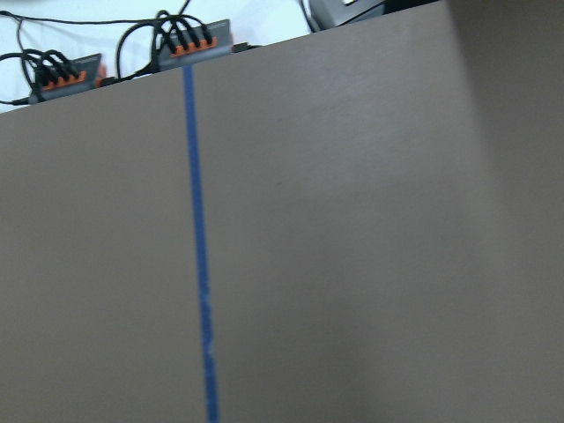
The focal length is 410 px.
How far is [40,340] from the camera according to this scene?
1.219ft

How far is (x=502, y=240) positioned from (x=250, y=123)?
0.788ft

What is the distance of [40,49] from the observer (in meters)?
0.561

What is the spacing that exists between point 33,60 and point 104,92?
6.09 inches

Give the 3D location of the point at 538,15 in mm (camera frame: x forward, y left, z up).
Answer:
(365, -229, 175)

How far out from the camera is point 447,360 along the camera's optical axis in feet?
1.047

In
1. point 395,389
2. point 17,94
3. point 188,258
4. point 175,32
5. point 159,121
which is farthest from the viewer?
point 17,94

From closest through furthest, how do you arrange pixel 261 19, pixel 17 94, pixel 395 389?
1. pixel 395 389
2. pixel 261 19
3. pixel 17 94

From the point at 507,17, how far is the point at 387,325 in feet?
0.972

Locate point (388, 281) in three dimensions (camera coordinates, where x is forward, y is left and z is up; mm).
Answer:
(337, -87, -59)

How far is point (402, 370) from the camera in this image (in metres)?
0.322

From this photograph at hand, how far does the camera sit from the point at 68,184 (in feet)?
1.313

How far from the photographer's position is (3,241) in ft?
1.304

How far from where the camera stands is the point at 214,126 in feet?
1.276

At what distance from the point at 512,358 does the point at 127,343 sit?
317 millimetres

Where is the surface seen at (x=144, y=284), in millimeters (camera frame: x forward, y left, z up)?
(368, 125, -67)

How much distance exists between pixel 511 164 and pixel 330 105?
0.536 feet

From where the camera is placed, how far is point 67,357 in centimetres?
36.5

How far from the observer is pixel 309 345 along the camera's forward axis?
0.336 meters

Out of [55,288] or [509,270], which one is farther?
[55,288]

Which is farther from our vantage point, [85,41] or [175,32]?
[85,41]

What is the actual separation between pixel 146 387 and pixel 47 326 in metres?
0.112

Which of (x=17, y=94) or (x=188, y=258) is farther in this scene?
(x=17, y=94)
